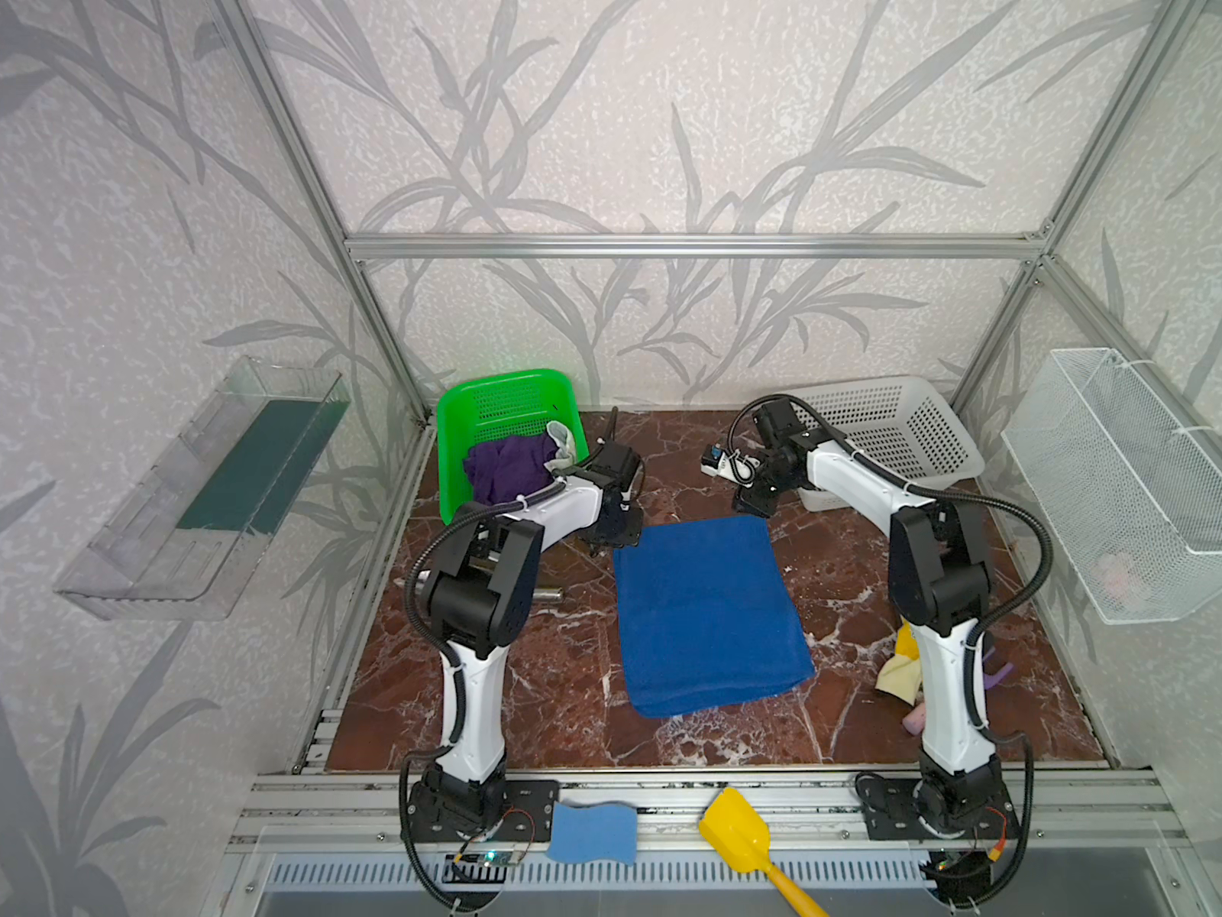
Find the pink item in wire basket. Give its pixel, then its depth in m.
(1113, 575), 0.749 m
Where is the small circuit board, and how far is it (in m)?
(493, 866), 0.725 m
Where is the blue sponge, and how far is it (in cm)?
(594, 831), 71.0 cm
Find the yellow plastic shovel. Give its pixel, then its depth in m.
(735, 827), 0.728 m
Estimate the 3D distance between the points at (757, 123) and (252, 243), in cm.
74.2
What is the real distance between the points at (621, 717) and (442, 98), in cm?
94.0
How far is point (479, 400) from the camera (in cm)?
117.8
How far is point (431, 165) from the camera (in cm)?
87.9
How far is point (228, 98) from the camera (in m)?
0.738
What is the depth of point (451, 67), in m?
0.781
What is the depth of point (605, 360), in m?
1.189
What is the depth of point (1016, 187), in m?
0.917
